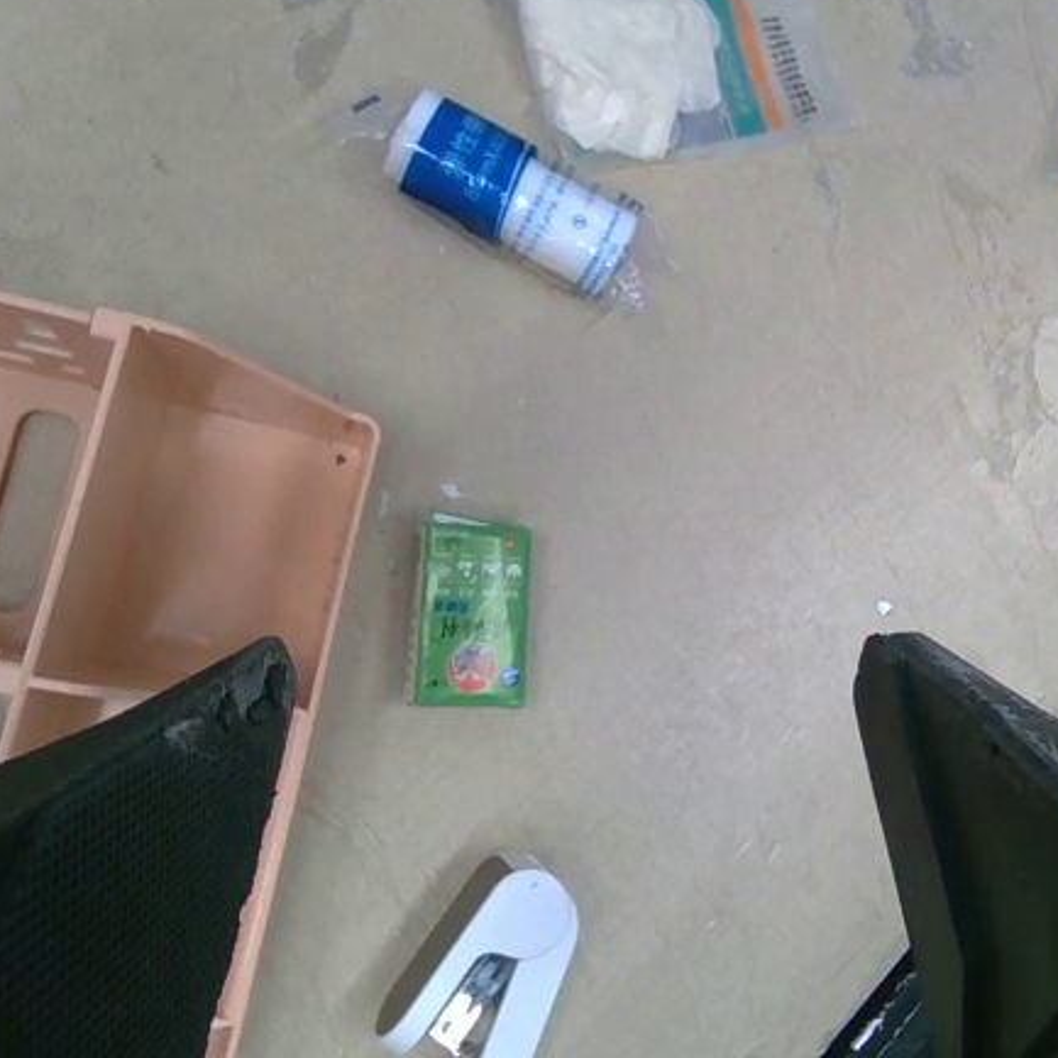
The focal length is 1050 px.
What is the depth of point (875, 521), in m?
0.395
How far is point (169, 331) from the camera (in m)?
0.240
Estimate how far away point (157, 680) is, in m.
0.284
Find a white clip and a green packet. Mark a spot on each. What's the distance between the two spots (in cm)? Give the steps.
White clip: pixel (472, 995), depth ~ 30.4 cm
Green packet: pixel (472, 555), depth ~ 32.5 cm
Gap in the image plane ~ 12.7 cm
Depth gap = 32.5 - 30.4 = 2.1 cm
Total distance = sqrt(gap in the image plane**2 + depth gap**2) = sqrt(12.7**2 + 2.1**2) = 12.9 cm
